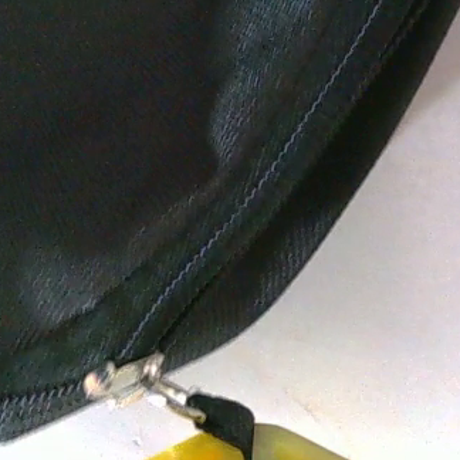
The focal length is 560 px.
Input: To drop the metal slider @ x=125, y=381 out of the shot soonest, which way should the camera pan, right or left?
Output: Right.
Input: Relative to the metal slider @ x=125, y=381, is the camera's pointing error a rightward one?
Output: Yes.
